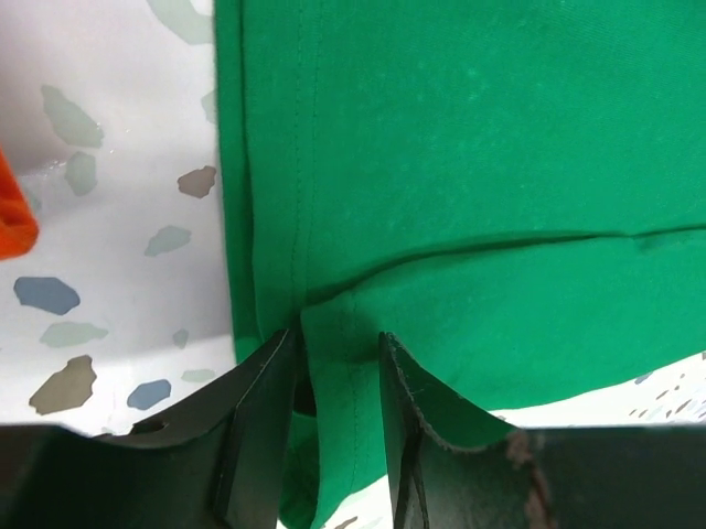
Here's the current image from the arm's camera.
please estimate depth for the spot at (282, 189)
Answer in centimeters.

12.7 centimeters

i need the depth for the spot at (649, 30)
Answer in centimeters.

15.0 centimeters

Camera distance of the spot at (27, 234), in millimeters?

80 millimeters

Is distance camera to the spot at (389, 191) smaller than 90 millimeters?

no

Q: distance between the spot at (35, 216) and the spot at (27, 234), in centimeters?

3.5 centimeters

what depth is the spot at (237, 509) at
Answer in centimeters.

7.0 centimeters

